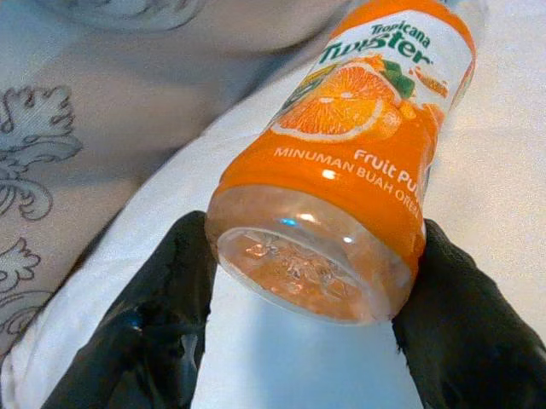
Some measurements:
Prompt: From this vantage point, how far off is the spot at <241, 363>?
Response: 14.9 centimetres

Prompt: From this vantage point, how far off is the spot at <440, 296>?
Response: 6.8 centimetres

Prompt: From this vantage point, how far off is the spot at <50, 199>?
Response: 21.9 centimetres

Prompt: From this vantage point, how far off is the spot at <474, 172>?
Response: 15.2 centimetres

